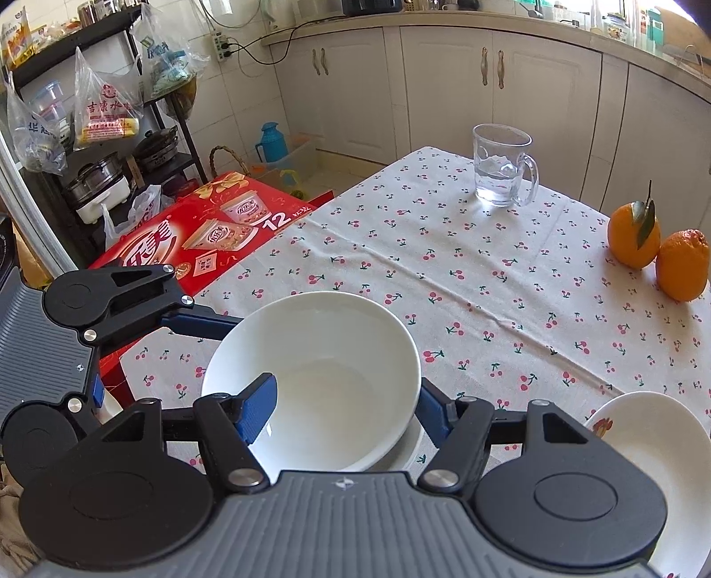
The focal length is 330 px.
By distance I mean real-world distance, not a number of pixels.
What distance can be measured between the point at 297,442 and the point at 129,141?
159.6 cm

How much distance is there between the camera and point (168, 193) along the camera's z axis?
1323 millimetres

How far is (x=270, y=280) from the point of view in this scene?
36.6cm

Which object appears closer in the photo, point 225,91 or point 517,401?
point 517,401

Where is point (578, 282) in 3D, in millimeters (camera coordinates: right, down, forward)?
(260, -26, 299)

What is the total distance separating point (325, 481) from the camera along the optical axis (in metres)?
0.055

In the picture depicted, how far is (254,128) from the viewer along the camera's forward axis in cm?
160.7

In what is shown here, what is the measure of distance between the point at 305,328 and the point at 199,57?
1206mm

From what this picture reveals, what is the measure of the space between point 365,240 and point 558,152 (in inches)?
37.08

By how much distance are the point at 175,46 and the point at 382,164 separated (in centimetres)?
108.3

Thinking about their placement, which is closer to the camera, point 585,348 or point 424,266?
point 585,348

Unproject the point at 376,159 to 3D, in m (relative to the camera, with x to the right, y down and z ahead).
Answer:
(0.158, -0.711, 1.504)

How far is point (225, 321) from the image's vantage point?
170 mm

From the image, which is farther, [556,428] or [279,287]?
[279,287]

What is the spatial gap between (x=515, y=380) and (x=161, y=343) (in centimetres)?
35.3

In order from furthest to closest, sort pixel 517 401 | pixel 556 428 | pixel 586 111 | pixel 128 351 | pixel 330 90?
pixel 330 90, pixel 586 111, pixel 128 351, pixel 517 401, pixel 556 428

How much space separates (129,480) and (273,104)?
77.84 inches

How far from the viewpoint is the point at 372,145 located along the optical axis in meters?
1.456

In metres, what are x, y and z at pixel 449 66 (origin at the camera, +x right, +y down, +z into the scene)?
(0.377, -0.859, 0.915)

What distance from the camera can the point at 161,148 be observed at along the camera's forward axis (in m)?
1.145

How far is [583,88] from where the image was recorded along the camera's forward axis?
63.4 cm

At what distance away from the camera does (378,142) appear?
1.416 m

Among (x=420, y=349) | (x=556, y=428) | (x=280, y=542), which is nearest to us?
(x=280, y=542)
